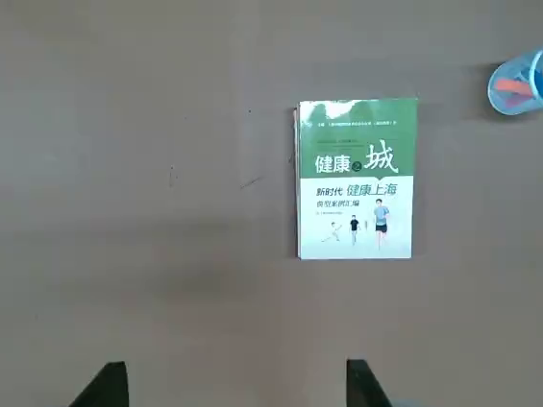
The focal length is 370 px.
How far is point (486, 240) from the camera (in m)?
0.62
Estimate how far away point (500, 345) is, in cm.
65.1
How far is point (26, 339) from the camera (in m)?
0.67
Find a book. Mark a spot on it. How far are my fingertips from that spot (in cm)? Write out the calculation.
Where the fingertips would meet: pixel (240, 362), depth ≈ 15.6 cm
Book: pixel (354, 148), depth ≈ 55.6 cm
Ahead = object depth − fingertip depth = 55.6 − 15.6 = 40.0 cm
Right of the fingertips ≈ 14.8 cm
Down from the fingertips ≈ -18.0 cm
Straight-line distance = √(ahead² + right² + down²) = √(40.0² + 14.8² + (-18.0)²) = 46.3 cm
